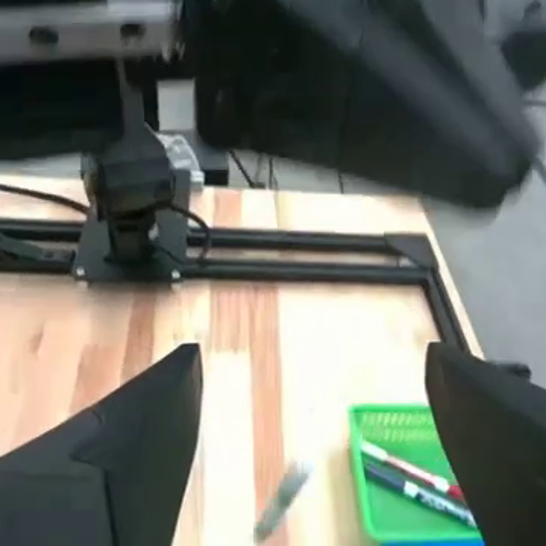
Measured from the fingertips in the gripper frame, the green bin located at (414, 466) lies 5.0 inches right, 10.8 inches down and 10.8 inches forward.
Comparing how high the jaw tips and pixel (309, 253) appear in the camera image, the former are lower.
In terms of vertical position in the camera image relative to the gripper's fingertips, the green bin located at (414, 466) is further down.
